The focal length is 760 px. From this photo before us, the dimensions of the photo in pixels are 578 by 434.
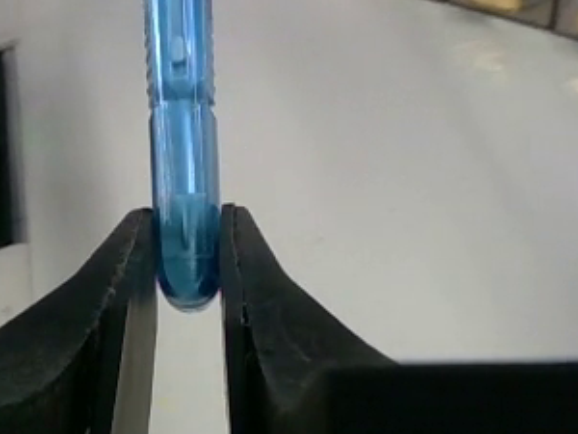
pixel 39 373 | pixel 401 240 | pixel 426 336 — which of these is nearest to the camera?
pixel 39 373

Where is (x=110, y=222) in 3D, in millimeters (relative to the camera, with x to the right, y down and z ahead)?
(-121, 4, 511)

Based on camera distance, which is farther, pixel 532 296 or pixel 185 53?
pixel 532 296

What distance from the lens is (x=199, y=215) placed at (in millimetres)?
146

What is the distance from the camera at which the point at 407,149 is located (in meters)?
0.502

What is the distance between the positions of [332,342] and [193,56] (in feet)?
0.252

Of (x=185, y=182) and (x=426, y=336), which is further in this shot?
(x=426, y=336)

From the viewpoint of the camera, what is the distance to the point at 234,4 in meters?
0.599

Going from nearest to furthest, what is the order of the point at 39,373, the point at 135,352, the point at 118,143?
the point at 39,373 → the point at 135,352 → the point at 118,143

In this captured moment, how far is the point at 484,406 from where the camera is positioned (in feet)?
0.113

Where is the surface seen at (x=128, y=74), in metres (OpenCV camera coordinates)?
(-0.126, -0.111, 0.580)

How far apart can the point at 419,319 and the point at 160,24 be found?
13.01 inches

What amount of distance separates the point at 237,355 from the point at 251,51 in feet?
1.668

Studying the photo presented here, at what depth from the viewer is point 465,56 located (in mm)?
533

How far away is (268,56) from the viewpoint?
22.21 inches

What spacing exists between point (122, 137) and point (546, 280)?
298 mm

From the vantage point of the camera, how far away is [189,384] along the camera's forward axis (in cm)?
44.6

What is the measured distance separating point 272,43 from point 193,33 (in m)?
0.438

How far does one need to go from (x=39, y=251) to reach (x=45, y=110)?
0.127 m

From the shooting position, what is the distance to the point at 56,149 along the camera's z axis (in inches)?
21.77

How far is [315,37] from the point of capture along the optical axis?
1.859ft

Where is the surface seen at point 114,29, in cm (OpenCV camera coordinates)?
(-14.4, -15.4, 60.9)

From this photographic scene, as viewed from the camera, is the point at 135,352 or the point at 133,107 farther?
the point at 133,107
